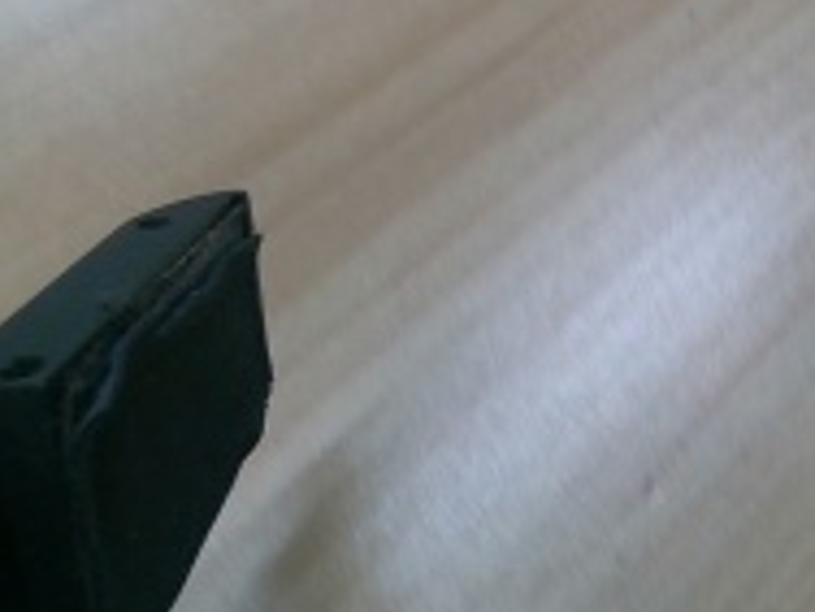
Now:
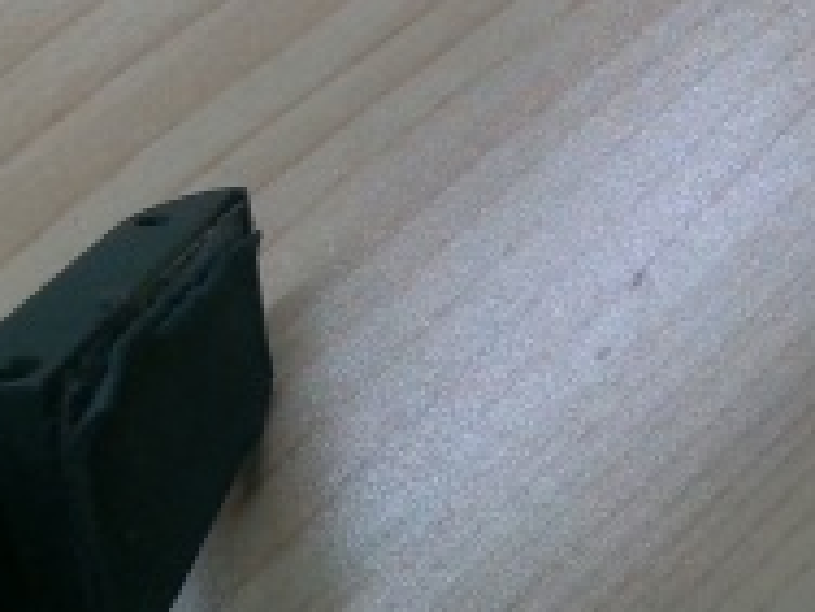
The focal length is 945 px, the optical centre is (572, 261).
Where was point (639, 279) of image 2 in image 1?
[648, 492]
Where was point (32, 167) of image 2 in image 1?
hidden
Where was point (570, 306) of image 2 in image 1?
[587, 519]
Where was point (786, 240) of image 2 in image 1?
[776, 452]
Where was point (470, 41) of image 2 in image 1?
[490, 269]
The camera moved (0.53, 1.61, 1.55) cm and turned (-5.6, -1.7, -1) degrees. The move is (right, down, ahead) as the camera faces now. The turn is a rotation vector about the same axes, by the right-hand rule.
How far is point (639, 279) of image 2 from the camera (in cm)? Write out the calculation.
Match in image 1: (648, 492)
Lens distortion: small
With the camera's turn undone = (648, 492) rotated by (5.6, 1.7, 1) degrees = (671, 398)
Shift in y = 398 - 279 = 119 px
Pixels from centre = 398 - 261 = 137 px
Depth = (focal length * move down - pixels from centre * move ahead) / shift = (945 * 1.61 - 137 * 1.55) / 119 = (1521.45 - 212.35) / 119 = 1309.1 / 119 = 11.0 cm
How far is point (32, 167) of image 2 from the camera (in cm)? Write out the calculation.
Match in image 1: hidden, so can't triangulate
Estimated depth: about 11.4 cm
